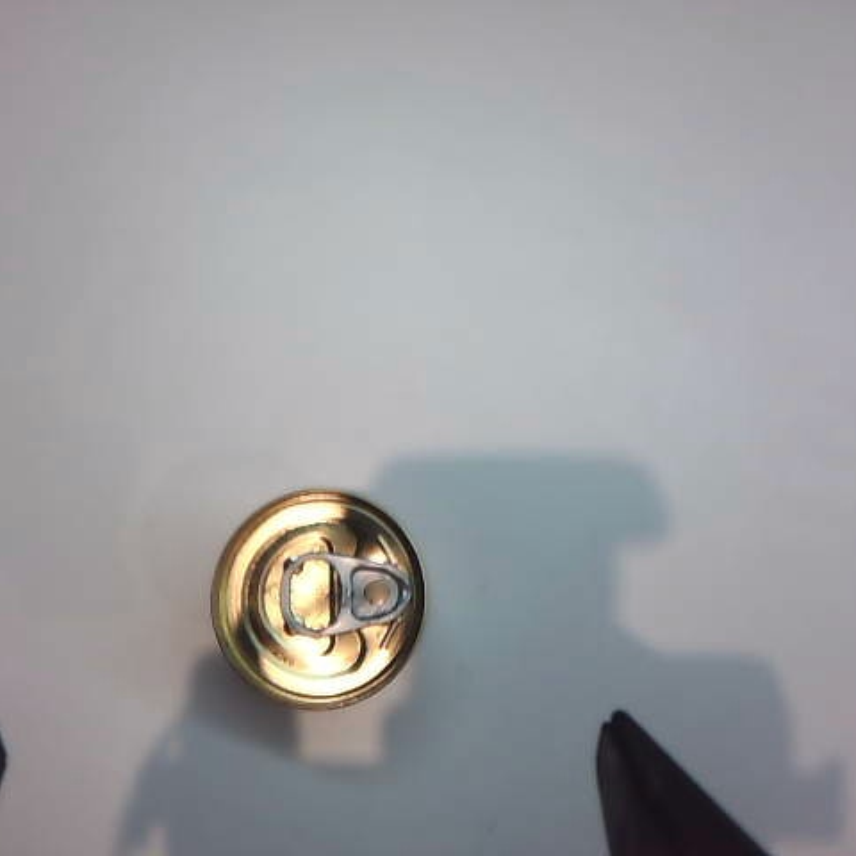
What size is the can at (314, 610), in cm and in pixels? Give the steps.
True span ≈ 5.4 cm
Edges: (284, 701), (352, 496)
Apparent span = √((352 − 284)² + (701 − 496)²) = 216 px
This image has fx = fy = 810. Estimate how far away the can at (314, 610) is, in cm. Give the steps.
Distance from the camera = focal length × true span / apparent span = 810 × 5.4 / 216 = 20.2 cm
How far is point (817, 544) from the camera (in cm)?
23.9
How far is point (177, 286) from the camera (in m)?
0.277
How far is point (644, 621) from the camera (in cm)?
23.6
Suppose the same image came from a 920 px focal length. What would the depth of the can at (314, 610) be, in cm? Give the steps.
Distance from the camera = focal length × true span / apparent span = 920 × 5.4 / 216 = 23.0 cm
